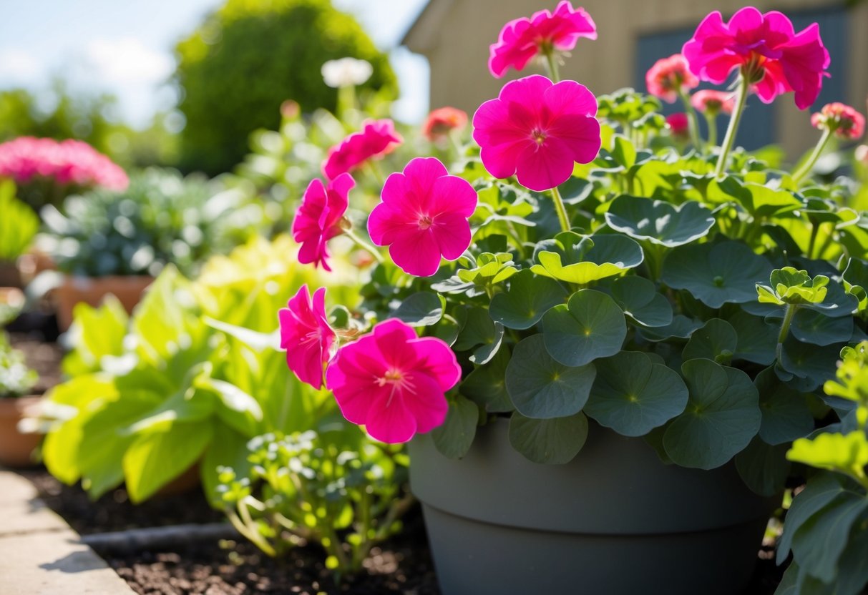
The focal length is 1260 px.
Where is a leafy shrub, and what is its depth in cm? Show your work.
Position in the image: (147, 227)
Edges: (51, 239), (255, 212)
Apparent size = sqrt((255 - 51)^2 + (239 - 212)^2) = 206 px
True size: about 47.4 cm
Distance = focal length * true size / apparent size = 1260 * 47.4 / 206 = 289.9 cm
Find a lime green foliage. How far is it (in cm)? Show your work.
Position in the image: (182, 377)
Edges: (51, 471), (314, 278)
Apparent size = sqrt((314 - 51)^2 + (471 - 278)^2) = 326 px
True size: about 44.2 cm
Distance = focal length * true size / apparent size = 1260 * 44.2 / 326 = 170.8 cm
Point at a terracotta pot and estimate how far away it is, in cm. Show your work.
Position in the image: (97, 293)
Edges: (57, 302), (153, 281)
Apparent size = sqrt((153 - 57)^2 + (302 - 281)^2) = 98 px
True size: about 21.2 cm
Distance = focal length * true size / apparent size = 1260 * 21.2 / 98 = 272.6 cm
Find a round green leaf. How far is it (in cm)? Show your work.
Position in the image: (716, 272)
Edges: (663, 269), (768, 275)
Apparent size = sqrt((768 - 663)^2 + (275 - 269)^2) = 105 px
True size: about 10.6 cm
Distance = focal length * true size / apparent size = 1260 * 10.6 / 105 = 127.2 cm
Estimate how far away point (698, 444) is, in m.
1.183
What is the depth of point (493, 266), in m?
1.183
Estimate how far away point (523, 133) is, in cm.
116.8
